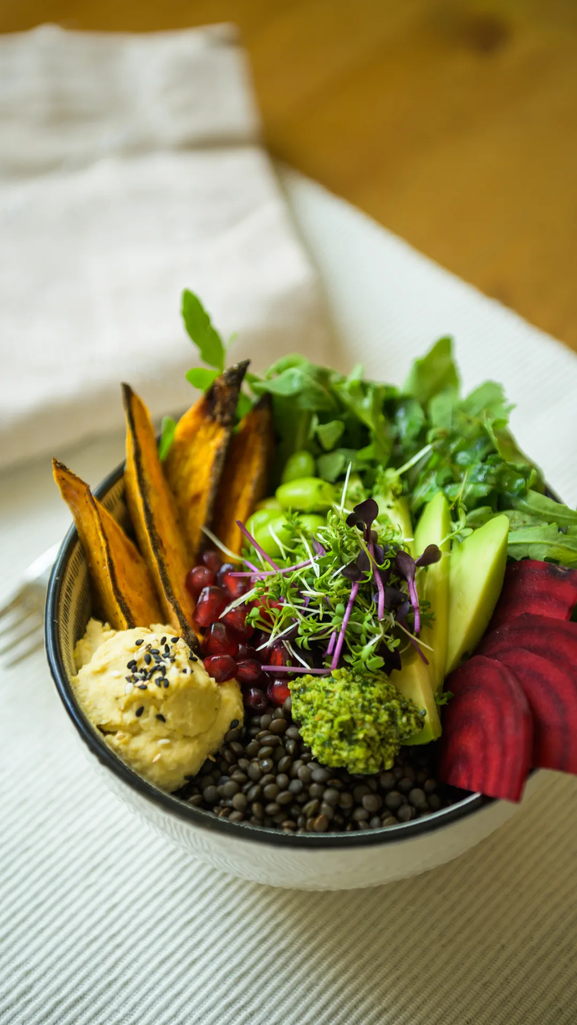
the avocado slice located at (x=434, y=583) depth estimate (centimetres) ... 35.6
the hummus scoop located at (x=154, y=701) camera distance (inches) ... 12.8
